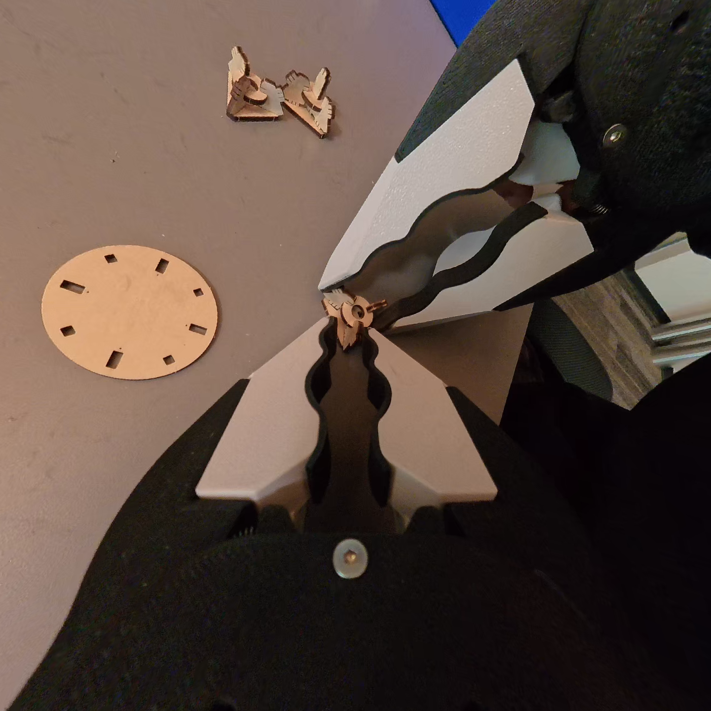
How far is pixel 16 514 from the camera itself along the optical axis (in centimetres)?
8.8

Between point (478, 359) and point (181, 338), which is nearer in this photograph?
point (181, 338)

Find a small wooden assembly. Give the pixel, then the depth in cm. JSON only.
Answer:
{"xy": [356, 313], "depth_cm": 15.1}

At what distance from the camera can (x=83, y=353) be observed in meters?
0.102

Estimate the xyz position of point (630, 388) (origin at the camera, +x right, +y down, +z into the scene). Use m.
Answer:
(1.844, 0.222, 2.000)

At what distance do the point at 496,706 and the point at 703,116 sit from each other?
0.144 meters

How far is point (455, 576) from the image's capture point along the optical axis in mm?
48

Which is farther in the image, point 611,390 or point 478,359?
point 611,390

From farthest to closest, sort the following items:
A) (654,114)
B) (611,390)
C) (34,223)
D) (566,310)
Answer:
(566,310), (611,390), (34,223), (654,114)

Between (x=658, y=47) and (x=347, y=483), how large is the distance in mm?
174

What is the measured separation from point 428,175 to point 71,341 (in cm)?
13.5

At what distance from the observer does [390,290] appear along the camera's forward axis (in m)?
0.182

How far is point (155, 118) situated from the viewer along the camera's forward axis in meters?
0.135

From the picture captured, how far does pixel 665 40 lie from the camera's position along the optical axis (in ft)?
0.251

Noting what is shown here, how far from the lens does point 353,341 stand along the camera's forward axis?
0.495ft

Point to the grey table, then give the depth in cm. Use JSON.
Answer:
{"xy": [192, 192], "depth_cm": 13.6}

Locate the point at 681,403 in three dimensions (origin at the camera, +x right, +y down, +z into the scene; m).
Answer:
(0.175, 0.026, 0.160)

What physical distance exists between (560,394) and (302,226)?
221 mm

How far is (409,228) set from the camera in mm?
116
